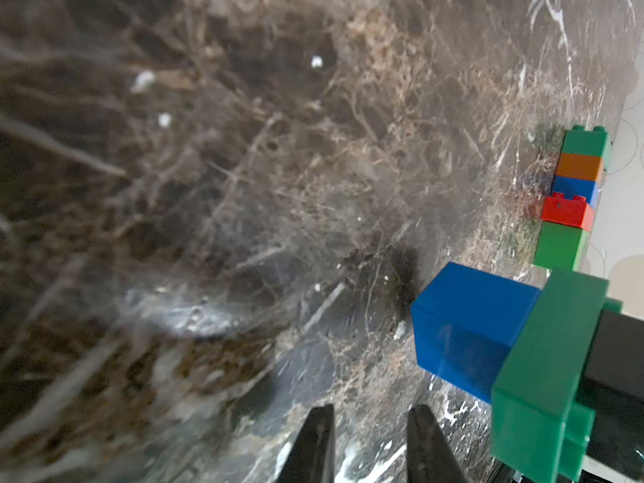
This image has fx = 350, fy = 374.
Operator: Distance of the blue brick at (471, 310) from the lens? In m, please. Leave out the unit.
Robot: 0.126
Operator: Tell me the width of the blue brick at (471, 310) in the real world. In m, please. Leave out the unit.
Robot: 0.036
